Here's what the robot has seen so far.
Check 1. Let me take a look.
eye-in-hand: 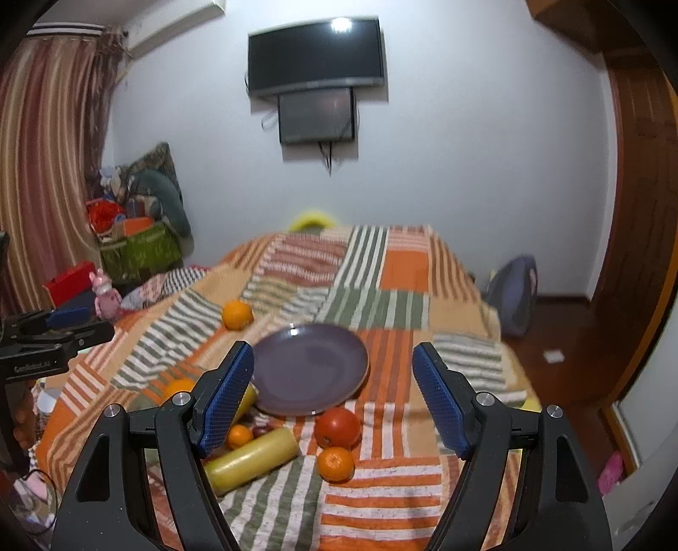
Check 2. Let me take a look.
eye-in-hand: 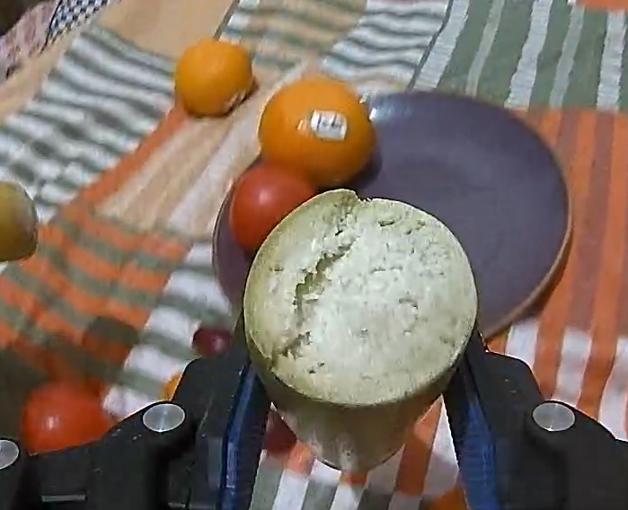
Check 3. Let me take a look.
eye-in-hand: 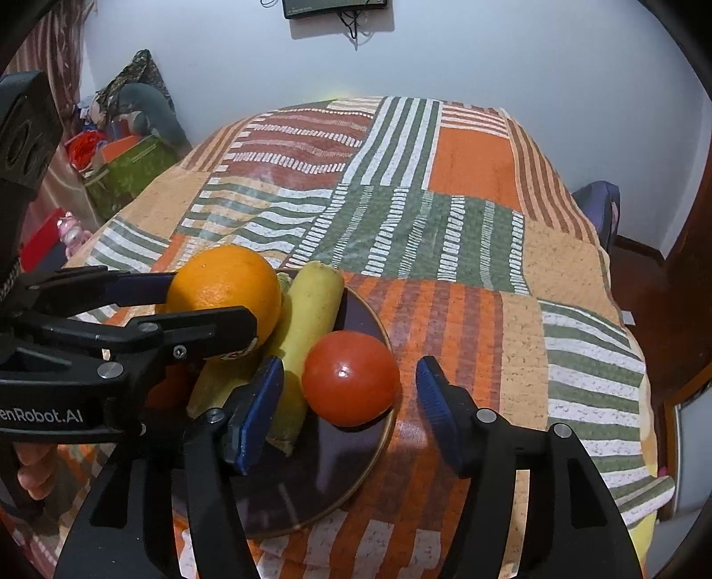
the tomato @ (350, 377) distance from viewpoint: 11.6 centimeters
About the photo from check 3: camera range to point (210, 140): 37.8 centimeters
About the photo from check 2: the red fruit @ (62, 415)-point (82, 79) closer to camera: the red fruit @ (62, 415)
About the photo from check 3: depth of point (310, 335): 14.7 centimeters
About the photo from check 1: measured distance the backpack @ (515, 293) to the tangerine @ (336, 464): 138.5 centimeters
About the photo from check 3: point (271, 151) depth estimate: 34.2 centimeters
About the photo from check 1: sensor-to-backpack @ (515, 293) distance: 116.5 centimeters
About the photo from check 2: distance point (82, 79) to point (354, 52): 23.9 centimeters
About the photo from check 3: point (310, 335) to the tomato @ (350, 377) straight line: 4.0 centimeters
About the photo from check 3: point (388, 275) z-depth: 23.9 centimeters
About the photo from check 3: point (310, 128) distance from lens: 36.5 centimeters
